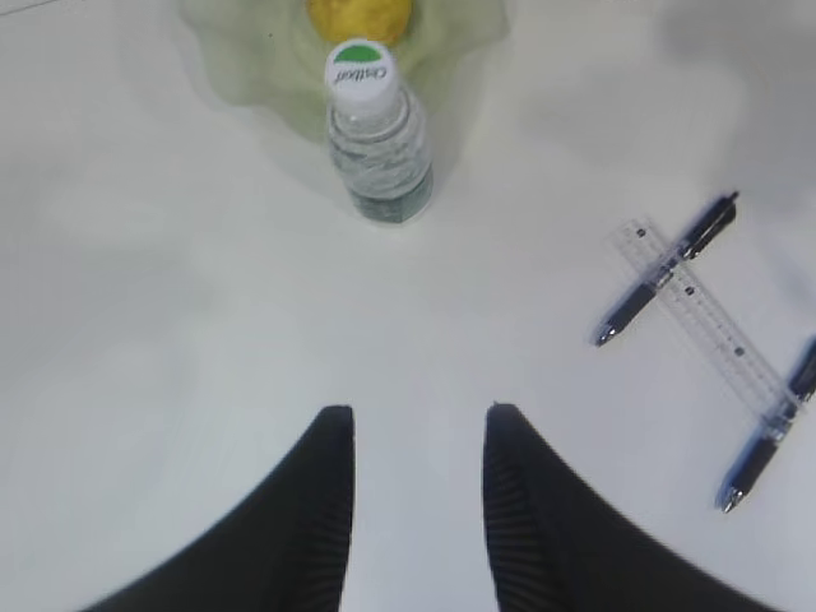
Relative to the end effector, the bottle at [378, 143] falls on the left.
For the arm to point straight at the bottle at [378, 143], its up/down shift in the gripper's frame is 0.025 meters up.
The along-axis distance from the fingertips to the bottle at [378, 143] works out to 0.225 meters.
